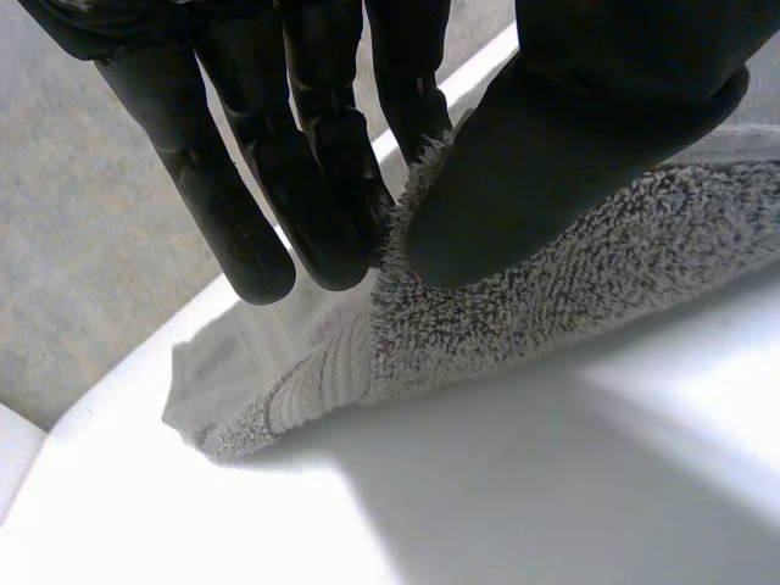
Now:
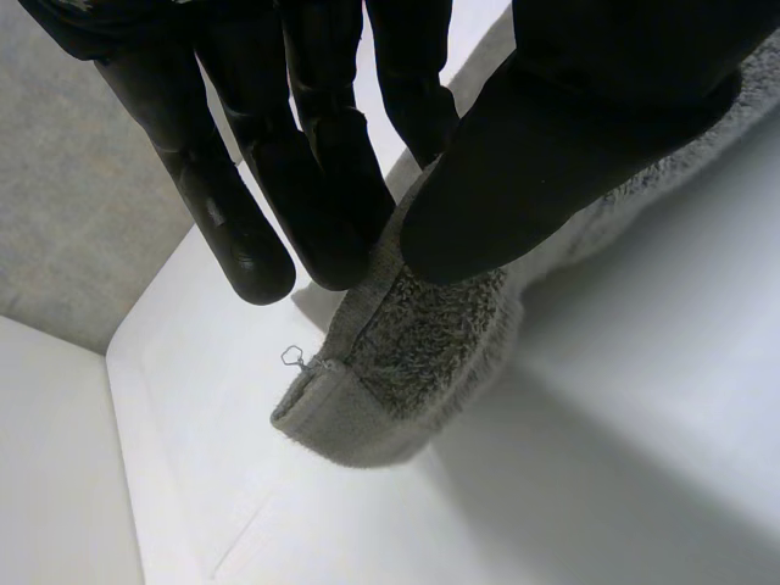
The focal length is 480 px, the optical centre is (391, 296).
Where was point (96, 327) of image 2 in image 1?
[53, 393]
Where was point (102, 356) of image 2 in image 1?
[45, 433]
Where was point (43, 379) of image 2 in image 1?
out of view
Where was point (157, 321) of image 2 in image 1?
[114, 401]
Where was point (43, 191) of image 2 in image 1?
[31, 215]
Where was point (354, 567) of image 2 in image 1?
out of view
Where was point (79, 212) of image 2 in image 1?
[69, 248]
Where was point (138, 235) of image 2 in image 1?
[134, 288]
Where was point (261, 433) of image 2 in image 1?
out of view
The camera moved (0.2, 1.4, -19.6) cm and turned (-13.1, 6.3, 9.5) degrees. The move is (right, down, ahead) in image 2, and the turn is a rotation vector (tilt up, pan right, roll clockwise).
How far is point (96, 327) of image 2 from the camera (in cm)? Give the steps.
In image 1: (53, 393)
Lens distortion: small
With the camera's turn undone = (53, 393) rotated by (13.1, -6.3, -9.5) degrees = (-6, 347)
Shift in x = -6 - 96 = -102 px
Pixels from centre = -6 - 391 = -397 px
Depth = (focal length · move right - pixels from centre · move ahead) / shift = (480 · 0.2 - (-397) · (-19.6)) / (-102) = (96 - 7781.2) / (-102) = -7685.2 / (-102) = 75.3 cm
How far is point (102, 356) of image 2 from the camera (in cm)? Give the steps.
In image 1: (45, 433)
Lens distortion: small
With the camera's turn undone = (45, 433) rotated by (13.1, -6.3, -9.5) degrees = (0, 387)
Shift in x = 0 - 102 = -102 px
Pixels from centre = 0 - 391 = -391 px
Depth = (focal length · move right - pixels from centre · move ahead) / shift = (480 · 0.2 - (-391) · (-19.6)) / (-102) = (96 - 7663.6) / (-102) = -7567.6 / (-102) = 74.2 cm
